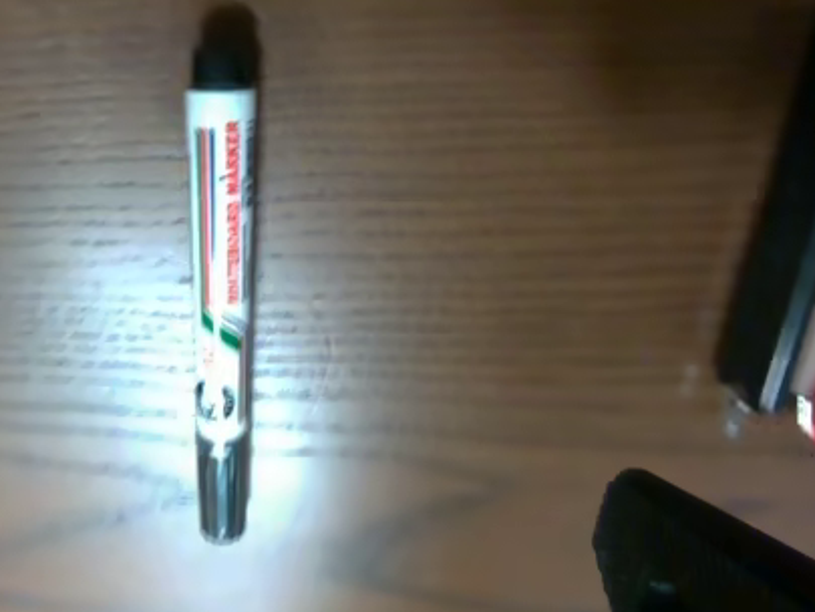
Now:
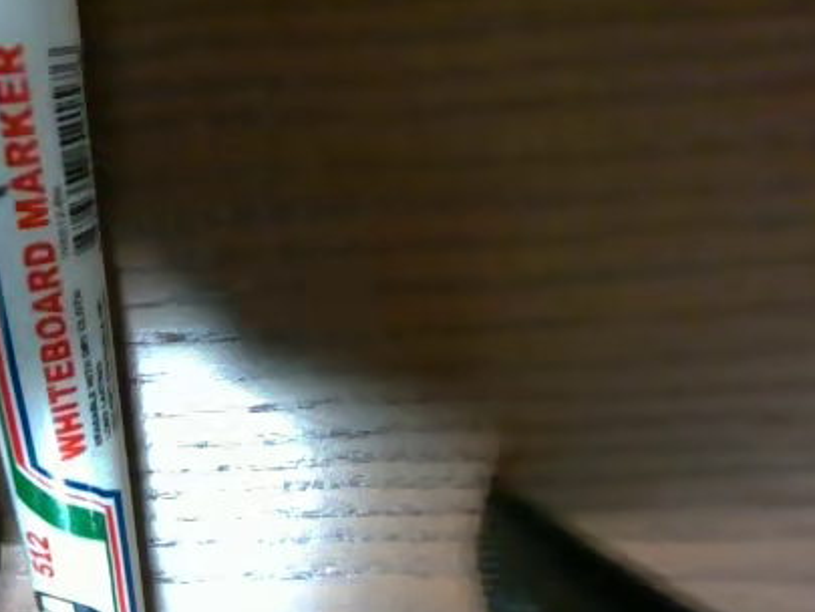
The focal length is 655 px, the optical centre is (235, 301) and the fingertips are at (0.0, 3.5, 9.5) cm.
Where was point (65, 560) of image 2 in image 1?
[219, 358]
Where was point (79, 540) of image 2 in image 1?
[227, 347]
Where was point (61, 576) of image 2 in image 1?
[216, 368]
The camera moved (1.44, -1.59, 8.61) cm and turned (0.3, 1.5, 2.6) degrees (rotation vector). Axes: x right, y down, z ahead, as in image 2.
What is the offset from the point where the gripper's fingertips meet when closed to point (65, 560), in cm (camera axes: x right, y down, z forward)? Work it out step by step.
In image 1: (219, 358)
Lens distortion: small
With the camera's turn undone = (219, 358) rotated by (-0.3, -1.5, -2.6) degrees = (205, 363)
Parallax in y = 363 - 560 = -197 px
Pixels from centre = 363 - 301 = 62 px
Depth = (focal length * move down - pixels from centre * move ahead) / parallax = (655 * (-1.59) - 62 * 8.61) / (-197) = (-1041.45 - 533.82) / (-197) = -1575.27 / (-197) = 8.0 cm
Right of the camera = (x - centre x) * depth / focal length = (65 - 235) * 8.0 / 655 = -2.1 cm
Down from the camera = (y - centre y) * depth / focal length = (560 - 301) * 8.0 / 655 = 3.2 cm
From the fingertips = (right, down, depth) - fingertips = (-2.1, 3.2, 8.0) - (0.0, 3.5, 9.5) = (-2.1, -0.3, -1.5) cm
If I closed now, would that point be between the fingertips? maybe
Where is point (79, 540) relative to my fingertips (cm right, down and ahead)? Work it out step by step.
In image 1: (227, 347)
Lens distortion: small
With the camera's turn undone = (227, 347) rotated by (-0.3, -1.5, -2.6) degrees = (212, 351)
Parallax in y = 351 - 540 = -189 px
Pixels from centre = 351 - 301 = 50 px
Depth = (focal length * move down - pixels from centre * move ahead) / parallax = (655 * (-1.59) - 50 * 8.61) / (-189) = (-1041.45 - 430.5) / (-189) = -1471.95 / (-189) = 7.8 cm
Right of the camera = (x - centre x) * depth / focal length = (79 - 235) * 7.8 / 655 = -1.9 cm
Down from the camera = (y - centre y) * depth / focal length = (540 - 301) * 7.8 / 655 = 2.8 cm
From the fingertips = (right, down, depth) - fingertips = (-1.9, 2.8, 7.8) - (0.0, 3.5, 9.5) = (-1.9, -0.7, -1.7) cm
If I closed now, would that point be between the fingertips? maybe
